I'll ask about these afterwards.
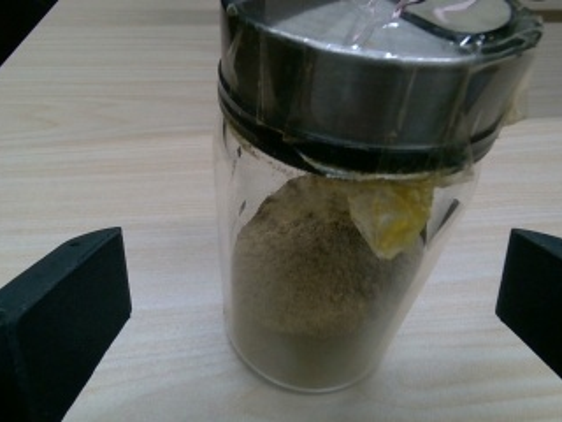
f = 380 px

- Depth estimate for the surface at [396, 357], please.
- 12.9 cm.
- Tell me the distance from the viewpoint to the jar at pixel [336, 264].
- 8.0 cm.
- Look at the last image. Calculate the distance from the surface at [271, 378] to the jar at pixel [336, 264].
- 5.7 cm.
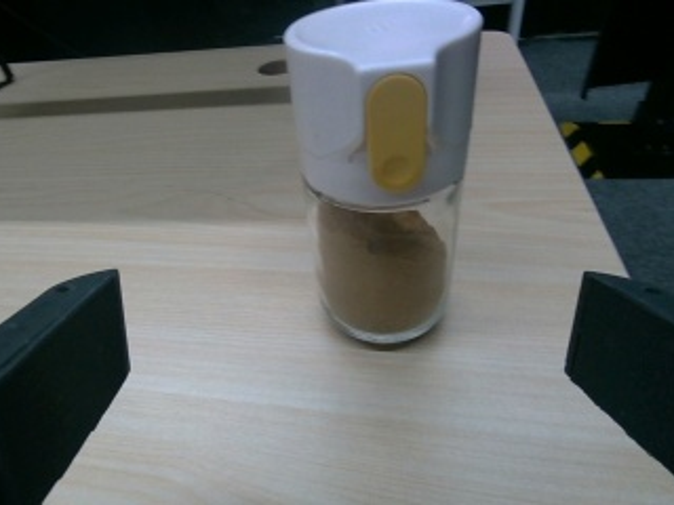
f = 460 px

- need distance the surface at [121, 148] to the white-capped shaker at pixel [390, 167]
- 30.1 cm.
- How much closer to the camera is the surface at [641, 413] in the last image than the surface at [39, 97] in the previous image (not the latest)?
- 16.1 cm.
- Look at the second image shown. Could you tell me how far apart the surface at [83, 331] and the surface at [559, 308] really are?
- 17.8 cm.
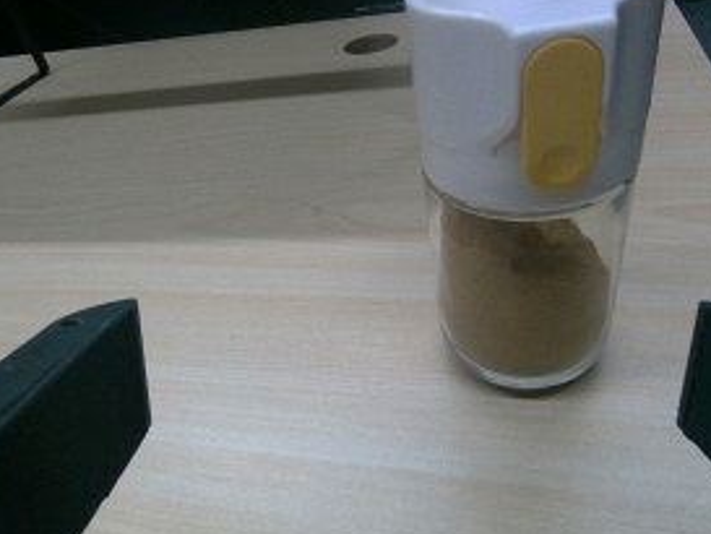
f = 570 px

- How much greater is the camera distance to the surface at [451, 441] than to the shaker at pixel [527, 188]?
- 4.6 cm.
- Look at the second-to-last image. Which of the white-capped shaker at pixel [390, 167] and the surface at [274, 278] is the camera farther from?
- The surface at [274, 278].
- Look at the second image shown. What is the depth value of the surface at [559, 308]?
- 19.2 cm.
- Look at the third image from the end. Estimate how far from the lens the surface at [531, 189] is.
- 19.7 cm.
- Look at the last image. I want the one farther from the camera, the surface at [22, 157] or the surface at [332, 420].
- The surface at [22, 157].
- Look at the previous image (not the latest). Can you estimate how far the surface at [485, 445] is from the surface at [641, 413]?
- 8.1 cm.
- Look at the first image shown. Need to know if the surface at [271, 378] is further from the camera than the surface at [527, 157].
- No.
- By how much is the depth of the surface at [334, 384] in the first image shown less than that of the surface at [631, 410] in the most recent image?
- 4.7 cm.
